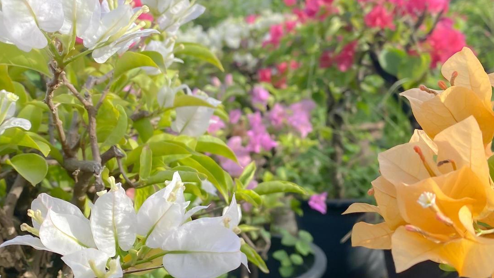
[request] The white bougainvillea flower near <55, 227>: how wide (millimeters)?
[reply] 35 mm
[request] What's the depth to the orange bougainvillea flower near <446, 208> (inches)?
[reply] 10.6 in
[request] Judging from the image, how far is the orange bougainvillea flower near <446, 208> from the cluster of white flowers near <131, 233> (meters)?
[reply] 0.158 m
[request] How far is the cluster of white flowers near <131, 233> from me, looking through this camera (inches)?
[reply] 12.3 in
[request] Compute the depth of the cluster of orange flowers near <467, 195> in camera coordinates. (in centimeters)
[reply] 27.5 cm
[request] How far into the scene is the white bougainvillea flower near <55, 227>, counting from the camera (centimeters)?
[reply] 30.3 cm
